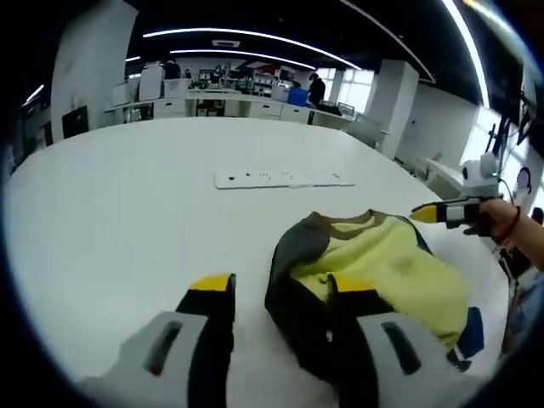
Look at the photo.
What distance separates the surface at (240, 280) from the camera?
15.8 cm

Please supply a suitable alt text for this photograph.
A gripper with yellow-tipped fingers reaches towards a yellow and dark garment on a white table.

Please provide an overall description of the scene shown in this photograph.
A wide-angle view shows a white table in a bright indoor workspace, with a yellow and dark garment lying near a gripper with yellow-tipped fingers. A white strip with sockets lies further back on the table, and a person's hand is visible at the right beside another yellow-tipped device. Desks, people and windows can be seen in the background.

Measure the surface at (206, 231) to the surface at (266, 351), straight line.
14.8 cm

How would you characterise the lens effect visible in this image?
The image has strong fisheye distortion, with dark, curved edges around the view.

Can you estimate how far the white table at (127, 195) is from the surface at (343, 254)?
32.0 cm

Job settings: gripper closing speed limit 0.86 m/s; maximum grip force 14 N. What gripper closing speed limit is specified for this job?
0.86 m/s

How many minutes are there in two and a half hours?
There are 150 minutes in two and a half hours.

